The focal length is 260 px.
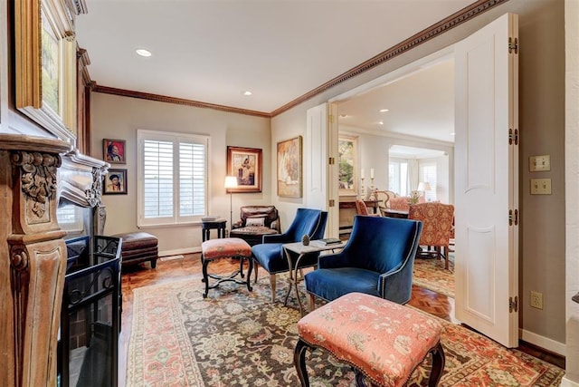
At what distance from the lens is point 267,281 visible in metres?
3.34

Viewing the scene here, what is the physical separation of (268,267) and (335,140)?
213cm

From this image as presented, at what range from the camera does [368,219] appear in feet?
8.10

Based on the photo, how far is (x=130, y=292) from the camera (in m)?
3.00

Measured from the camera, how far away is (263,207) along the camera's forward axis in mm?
5117

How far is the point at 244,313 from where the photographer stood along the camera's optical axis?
2.47 metres

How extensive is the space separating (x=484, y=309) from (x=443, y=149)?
7.87 metres

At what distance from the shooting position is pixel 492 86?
201cm

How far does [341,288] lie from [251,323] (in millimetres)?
910

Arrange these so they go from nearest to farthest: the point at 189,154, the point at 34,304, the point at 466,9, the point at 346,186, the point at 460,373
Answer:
the point at 34,304, the point at 460,373, the point at 466,9, the point at 189,154, the point at 346,186

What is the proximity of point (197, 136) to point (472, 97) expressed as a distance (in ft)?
13.8

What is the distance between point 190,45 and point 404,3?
7.23 feet

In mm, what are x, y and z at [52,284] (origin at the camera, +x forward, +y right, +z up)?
(708, -655, -250)

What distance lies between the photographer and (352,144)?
6793 mm

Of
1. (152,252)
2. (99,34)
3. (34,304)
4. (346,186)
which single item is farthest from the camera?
(346,186)

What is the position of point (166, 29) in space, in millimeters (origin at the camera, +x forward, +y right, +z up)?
(2570, -1240, 1645)

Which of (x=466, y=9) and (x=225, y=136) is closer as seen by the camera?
(x=466, y=9)

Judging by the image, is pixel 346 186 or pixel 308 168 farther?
pixel 346 186

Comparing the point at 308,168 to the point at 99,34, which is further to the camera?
the point at 308,168

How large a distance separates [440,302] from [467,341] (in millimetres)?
758

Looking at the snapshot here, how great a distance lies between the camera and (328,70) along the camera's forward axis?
3.48 meters

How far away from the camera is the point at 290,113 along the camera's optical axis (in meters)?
4.91

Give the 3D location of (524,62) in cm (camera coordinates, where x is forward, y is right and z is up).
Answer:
(198, 182, 101)
